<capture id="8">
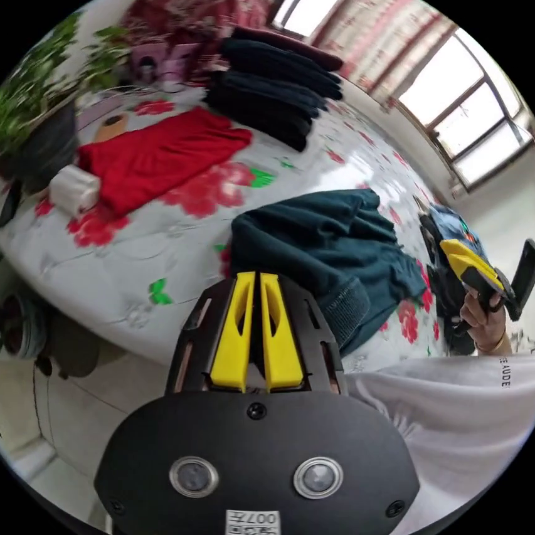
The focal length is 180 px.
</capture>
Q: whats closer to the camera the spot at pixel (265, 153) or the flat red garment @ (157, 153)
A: the flat red garment @ (157, 153)
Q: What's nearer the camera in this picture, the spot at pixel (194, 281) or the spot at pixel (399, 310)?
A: The spot at pixel (194, 281), I think.
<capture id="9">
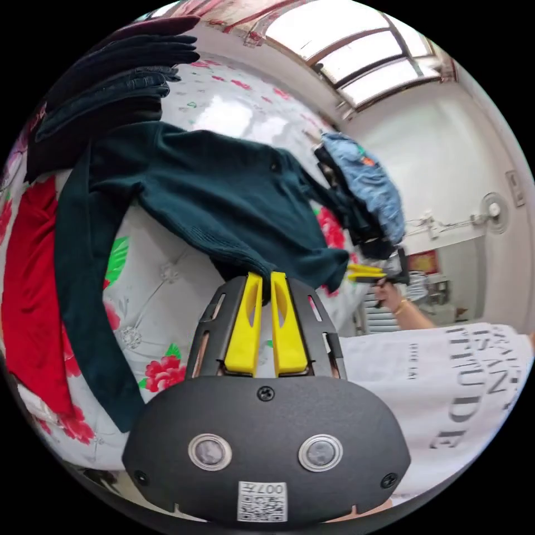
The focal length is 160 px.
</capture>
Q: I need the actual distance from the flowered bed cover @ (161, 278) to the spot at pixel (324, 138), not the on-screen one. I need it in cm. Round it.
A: Close to 116 centimeters.
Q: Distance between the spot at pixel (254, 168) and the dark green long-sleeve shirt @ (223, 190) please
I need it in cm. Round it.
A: Approximately 14 centimeters.
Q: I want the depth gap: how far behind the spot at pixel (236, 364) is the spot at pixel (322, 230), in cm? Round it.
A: About 50 centimeters.
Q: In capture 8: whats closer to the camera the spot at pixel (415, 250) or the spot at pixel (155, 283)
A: Closer: the spot at pixel (155, 283)
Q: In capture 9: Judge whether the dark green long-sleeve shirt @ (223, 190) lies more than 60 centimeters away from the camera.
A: No.
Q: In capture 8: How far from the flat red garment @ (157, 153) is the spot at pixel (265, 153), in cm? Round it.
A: About 27 centimeters, straight-line.
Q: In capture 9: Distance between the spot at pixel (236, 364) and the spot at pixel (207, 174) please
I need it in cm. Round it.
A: 36 centimeters or so.
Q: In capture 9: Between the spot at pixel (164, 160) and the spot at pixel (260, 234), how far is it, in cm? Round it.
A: The distance is about 27 centimeters.
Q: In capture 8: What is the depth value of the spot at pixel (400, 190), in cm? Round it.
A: The depth is 78 centimeters.
